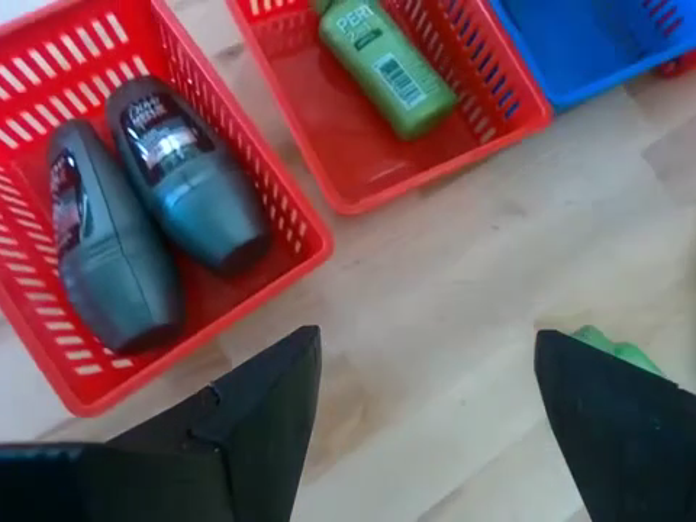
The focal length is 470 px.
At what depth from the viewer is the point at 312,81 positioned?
0.27 meters

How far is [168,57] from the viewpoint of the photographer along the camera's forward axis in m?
0.24

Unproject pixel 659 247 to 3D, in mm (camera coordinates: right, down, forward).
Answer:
(186, -8, 265)

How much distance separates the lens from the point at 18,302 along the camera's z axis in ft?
0.59

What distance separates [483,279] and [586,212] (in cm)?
7.8

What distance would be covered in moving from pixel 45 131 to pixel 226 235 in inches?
4.58

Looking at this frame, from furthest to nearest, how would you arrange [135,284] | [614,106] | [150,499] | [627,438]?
[614,106], [135,284], [627,438], [150,499]

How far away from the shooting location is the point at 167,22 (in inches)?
8.43

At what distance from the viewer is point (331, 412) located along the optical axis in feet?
0.77

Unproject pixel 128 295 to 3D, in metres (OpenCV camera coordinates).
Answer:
(-0.087, 0.014, 0.193)

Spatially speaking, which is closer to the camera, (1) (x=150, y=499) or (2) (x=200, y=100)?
(1) (x=150, y=499)

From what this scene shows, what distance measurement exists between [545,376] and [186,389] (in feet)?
0.60

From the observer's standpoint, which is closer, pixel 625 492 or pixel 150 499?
pixel 150 499

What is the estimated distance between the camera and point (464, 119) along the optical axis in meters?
0.27

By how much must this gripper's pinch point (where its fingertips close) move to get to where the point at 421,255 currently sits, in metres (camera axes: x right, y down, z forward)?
(0.021, -0.023, 0.145)

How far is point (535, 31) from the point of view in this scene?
0.30 metres

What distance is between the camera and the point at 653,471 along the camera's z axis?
2.50 inches

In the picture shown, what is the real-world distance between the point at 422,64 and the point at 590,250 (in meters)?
0.14

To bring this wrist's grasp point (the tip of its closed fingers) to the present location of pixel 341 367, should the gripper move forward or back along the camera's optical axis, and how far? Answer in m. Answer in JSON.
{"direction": "forward", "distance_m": 0.131}

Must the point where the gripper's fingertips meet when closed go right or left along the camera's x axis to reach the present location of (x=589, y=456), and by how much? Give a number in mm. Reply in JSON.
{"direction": "right", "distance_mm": 24}

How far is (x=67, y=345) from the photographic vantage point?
0.19 metres

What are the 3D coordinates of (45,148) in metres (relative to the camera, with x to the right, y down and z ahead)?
(-0.150, -0.056, 0.245)

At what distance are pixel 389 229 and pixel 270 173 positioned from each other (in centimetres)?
7.7

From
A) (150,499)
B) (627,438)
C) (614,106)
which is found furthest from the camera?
(614,106)

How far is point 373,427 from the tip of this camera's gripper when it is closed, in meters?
0.14

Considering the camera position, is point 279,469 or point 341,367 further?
point 341,367

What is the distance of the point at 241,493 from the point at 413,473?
0.612 feet
